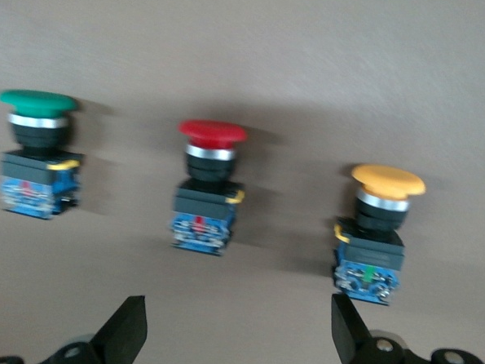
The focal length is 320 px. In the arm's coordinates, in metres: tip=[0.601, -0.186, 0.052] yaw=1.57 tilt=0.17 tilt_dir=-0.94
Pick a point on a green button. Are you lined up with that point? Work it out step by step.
Green button: pixel (32, 104)
Spot straight below the gripper: (254, 251)
Gap right in the image ~ -0.127 m
Gap up in the image ~ 0.103 m
Image right, in the arm's axes = (cos(yaw), sin(yaw)) = (cos(1.57), sin(1.57)) = (0.001, 1.000)
Image up, in the arm's axes = (-sin(yaw), cos(yaw)) = (-1.000, 0.001)
Move = gap right * image right + gap up * image up = -0.127 * (0.001, 1.000) + 0.103 * (-1.000, 0.001) = (-0.103, -0.127) m
Target = tip + move = (0.601, -0.186) + (-0.103, -0.127) = (0.498, -0.313) m
Length of the move = sqrt((-0.103)**2 + (-0.127)**2) = 0.164 m
Lined up (within 0.02 m)? 0.164 >= 0.02, so no
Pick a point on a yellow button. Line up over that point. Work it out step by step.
Yellow button: pixel (386, 183)
Spot straight below the gripper: (254, 251)
Gap right in the image ~ 0.079 m
Gap up in the image ~ 0.056 m
Image right, in the arm's axes = (cos(yaw), sin(yaw)) = (cos(1.57), sin(1.57)) = (0.001, 1.000)
Image up, in the arm's axes = (-sin(yaw), cos(yaw)) = (-1.000, 0.001)
Move = gap right * image right + gap up * image up = 0.079 * (0.001, 1.000) + 0.056 * (-1.000, 0.001) = (-0.056, 0.079) m
Target = tip + move = (0.601, -0.186) + (-0.056, 0.079) = (0.545, -0.107) m
Length of the move = sqrt((-0.056)**2 + 0.079**2) = 0.097 m
Already lined up (within 0.02 m)? 0.097 >= 0.02, so no
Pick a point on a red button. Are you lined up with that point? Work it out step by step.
Red button: pixel (211, 135)
Spot straight below the gripper: (254, 251)
Gap right in the image ~ -0.018 m
Gap up in the image ~ 0.084 m
Image right, in the arm's axes = (cos(yaw), sin(yaw)) = (cos(1.57), sin(1.57)) = (0.001, 1.000)
Image up, in the arm's axes = (-sin(yaw), cos(yaw)) = (-1.000, 0.001)
Move = gap right * image right + gap up * image up = -0.018 * (0.001, 1.000) + 0.084 * (-1.000, 0.001) = (-0.084, -0.018) m
Target = tip + move = (0.601, -0.186) + (-0.084, -0.018) = (0.517, -0.204) m
Length of the move = sqrt((-0.084)**2 + (-0.018)**2) = 0.086 m
Lined up (within 0.02 m)? 0.086 >= 0.02, so no
